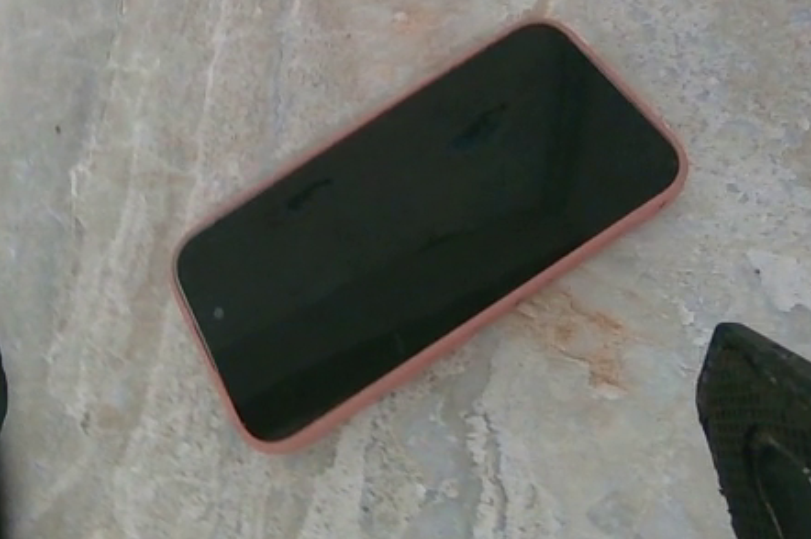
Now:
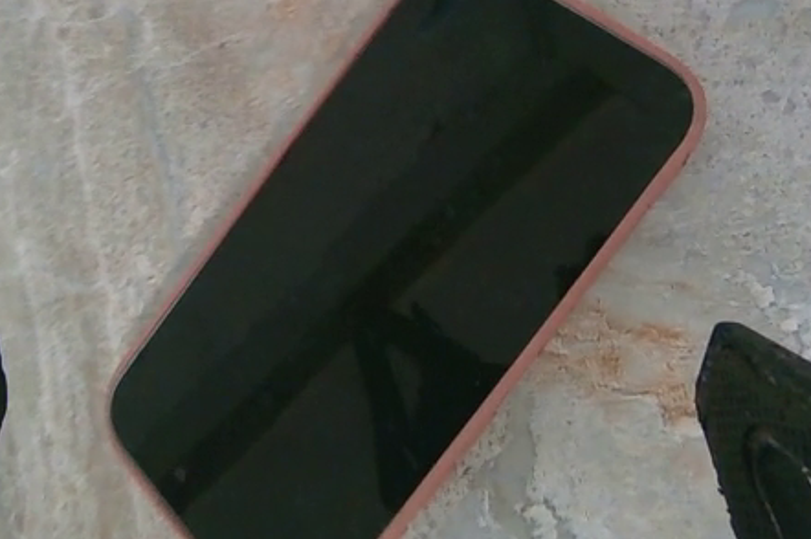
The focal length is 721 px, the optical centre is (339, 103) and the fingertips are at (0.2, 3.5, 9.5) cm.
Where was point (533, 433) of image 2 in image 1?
[491, 365]
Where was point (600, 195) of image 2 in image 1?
[596, 208]
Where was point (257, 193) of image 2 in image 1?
[338, 142]
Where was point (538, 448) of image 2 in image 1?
[492, 376]
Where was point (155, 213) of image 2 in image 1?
[255, 134]
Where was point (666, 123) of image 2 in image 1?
[657, 176]
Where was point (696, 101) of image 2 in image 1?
[681, 170]
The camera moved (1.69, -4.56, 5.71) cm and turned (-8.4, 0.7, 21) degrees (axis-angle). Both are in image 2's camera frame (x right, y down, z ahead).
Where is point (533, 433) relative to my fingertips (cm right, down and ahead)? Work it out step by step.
Same point in image 1: (491, 365)
Lens distortion: small
Without the rotation = (491, 365) rotated by (8.4, -0.7, -21) degrees = (539, 186)
Shift in y = 186 − 433 = -247 px
Pixels from centre = 186 − 103 = 83 px
Depth = (focal length × move down − pixels from centre × move ahead) ÷ shift = (721 × (-4.56) − 83 × 5.71) ÷ (-247) = (-3287.76 − 473.93) ÷ (-247) = -3761.69 ÷ (-247) = 15.2 cm
Right of the camera = (x − centre x) × depth ÷ focal length = (533 − 339) × 15.2 ÷ 721 = 4.1 cm
Down from the camera = (y − centre y) × depth ÷ focal length = (433 − 103) × 15.2 ÷ 721 = 7.0 cm
Offset = (right, down, depth) − fingertips = (4.1, 7.0, 15.2) − (0.2, 3.5, 9.5) = (3.9, 3.5, 5.7) cm
Between the fingers? no
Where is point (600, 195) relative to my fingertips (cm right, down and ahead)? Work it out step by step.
Same point in image 1: (596, 208)
Lens distortion: small
Without the rotation = (596, 208) rotated by (8.4, -0.7, -21) degrees = (587, 7)
Shift in y = 7 − 195 = -188 px
Pixels from centre = 7 − 103 = -96 px
Depth = (focal length × move down − pixels from centre × move ahead) ÷ shift = (721 × (-4.56) − (-96) × 5.71) ÷ (-188) = (-3287.76 − (-548.16)) ÷ (-188) = -2739.6 ÷ (-188) = 14.6 cm
Right of the camera = (x − centre x) × depth ÷ focal length = (600 − 339) × 14.6 ÷ 721 = 5.3 cm
Down from the camera = (y − centre y) × depth ÷ focal length = (195 − 103) × 14.6 ÷ 721 = 1.9 cm
Offset = (right, down, depth) − fingertips = (5.3, 1.9, 14.6) − (0.2, 3.5, 9.5) = (5.1, -1.6, 5.1) cm
Between the fingers? no
